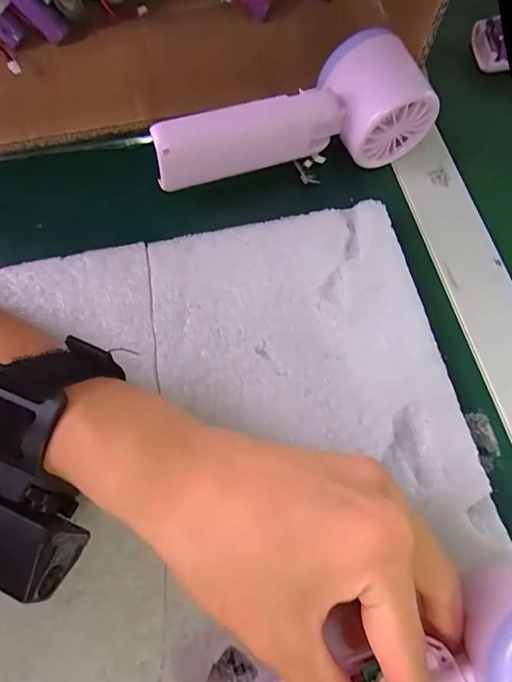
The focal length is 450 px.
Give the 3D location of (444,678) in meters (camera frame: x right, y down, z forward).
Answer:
(0.068, 0.121, 0.161)

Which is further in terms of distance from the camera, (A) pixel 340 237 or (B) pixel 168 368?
(A) pixel 340 237

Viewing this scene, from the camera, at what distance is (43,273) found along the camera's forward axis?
246mm

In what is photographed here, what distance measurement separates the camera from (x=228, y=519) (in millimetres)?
144

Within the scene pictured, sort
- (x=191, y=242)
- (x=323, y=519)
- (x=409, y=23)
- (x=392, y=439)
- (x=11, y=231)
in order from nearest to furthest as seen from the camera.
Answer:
(x=323, y=519) → (x=392, y=439) → (x=191, y=242) → (x=409, y=23) → (x=11, y=231)

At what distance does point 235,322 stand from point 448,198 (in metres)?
0.16

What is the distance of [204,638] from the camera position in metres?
0.19

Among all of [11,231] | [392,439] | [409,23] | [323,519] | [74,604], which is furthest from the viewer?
[11,231]

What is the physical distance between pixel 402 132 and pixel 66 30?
241 mm

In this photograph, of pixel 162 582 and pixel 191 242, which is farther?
pixel 191 242

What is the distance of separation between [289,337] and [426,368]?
0.07m

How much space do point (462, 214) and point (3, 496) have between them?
0.29m

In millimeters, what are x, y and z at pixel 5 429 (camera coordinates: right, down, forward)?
(-88, 31, 157)

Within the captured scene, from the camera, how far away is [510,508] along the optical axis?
0.730 feet

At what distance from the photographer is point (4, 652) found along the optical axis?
0.18 m

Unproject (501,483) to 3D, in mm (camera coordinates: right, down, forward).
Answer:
(124, 72, 226)

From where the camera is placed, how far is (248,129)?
24.0 cm

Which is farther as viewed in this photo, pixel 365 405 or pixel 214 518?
pixel 365 405

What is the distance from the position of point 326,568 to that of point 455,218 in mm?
231

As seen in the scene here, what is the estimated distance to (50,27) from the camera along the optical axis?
0.30 m

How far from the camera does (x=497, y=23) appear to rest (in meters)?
0.32

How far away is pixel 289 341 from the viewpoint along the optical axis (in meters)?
0.24

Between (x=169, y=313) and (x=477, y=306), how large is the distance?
0.576 ft
